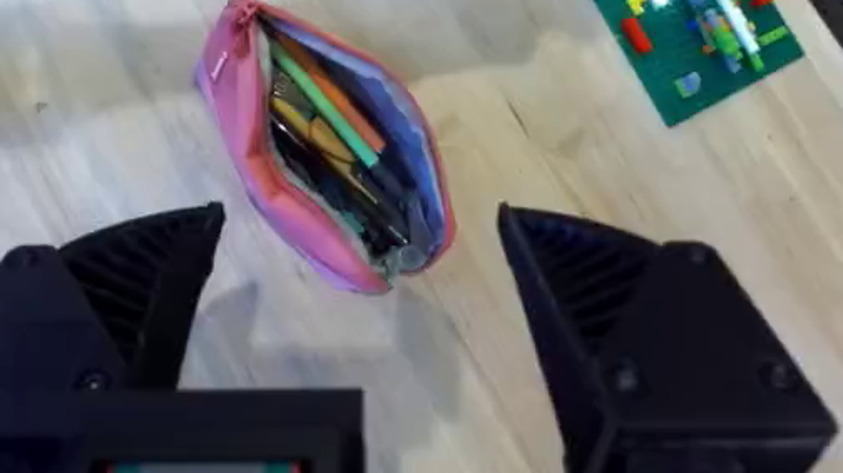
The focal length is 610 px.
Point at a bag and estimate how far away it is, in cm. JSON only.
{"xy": [333, 157], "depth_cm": 42.2}
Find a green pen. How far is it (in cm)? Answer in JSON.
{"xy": [321, 106], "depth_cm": 41.5}
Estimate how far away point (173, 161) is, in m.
0.44
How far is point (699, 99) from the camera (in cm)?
51.9
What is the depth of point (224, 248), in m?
0.43
